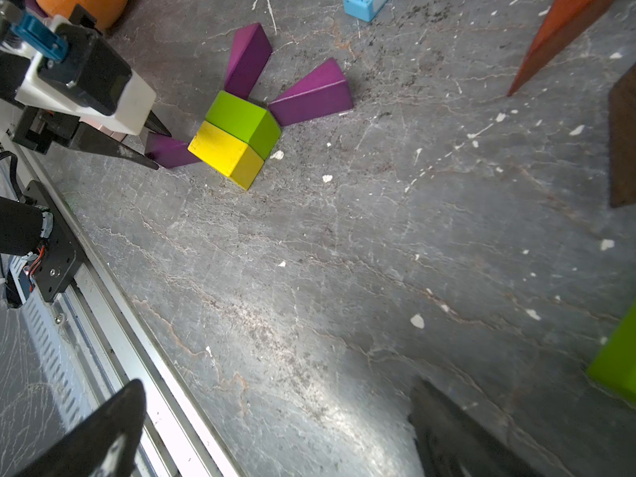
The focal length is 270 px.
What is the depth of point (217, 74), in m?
0.294
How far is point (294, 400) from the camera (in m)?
0.184
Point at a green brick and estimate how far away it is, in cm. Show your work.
Position in the image: (247, 121)
Endpoints: (214, 100), (276, 142)
Span in the image = √((276 − 214)² + (142 − 100)²) = 75 px
Actual span ≈ 6.5 cm
Depth = focal length × actual span ÷ span in the image = 270 × 6.5 ÷ 75 = 23.4 cm
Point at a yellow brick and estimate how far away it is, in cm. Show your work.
Position in the image: (223, 151)
Endpoints: (197, 134), (256, 173)
Span in the image = √((256 − 197)² + (173 − 134)²) = 71 px
Actual span ≈ 6.4 cm
Depth = focal length × actual span ÷ span in the image = 270 × 6.4 ÷ 71 = 24.3 cm
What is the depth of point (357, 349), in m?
0.174
